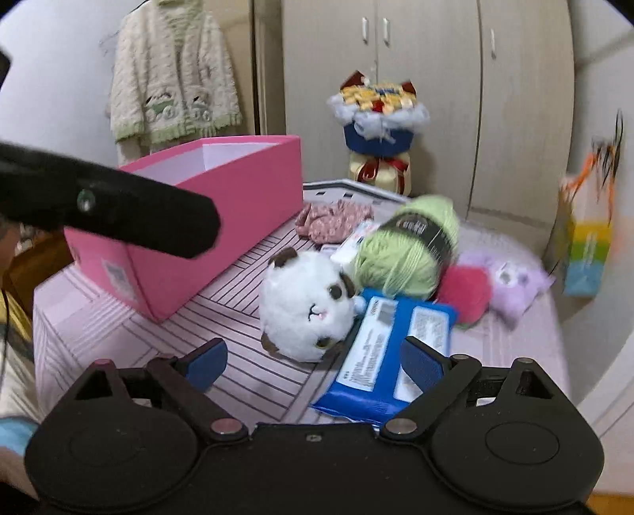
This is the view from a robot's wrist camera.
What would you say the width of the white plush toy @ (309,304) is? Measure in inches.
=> ~2.6 in.
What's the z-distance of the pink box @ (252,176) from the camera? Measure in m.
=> ~0.313 m.
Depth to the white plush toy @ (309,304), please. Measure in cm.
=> ~18.3 cm.
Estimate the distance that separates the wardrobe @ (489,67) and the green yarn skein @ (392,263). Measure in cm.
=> ~91.8 cm.
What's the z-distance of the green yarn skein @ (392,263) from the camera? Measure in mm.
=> ~238 mm.
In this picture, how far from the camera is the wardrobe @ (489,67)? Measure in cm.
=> ~63.9 cm.
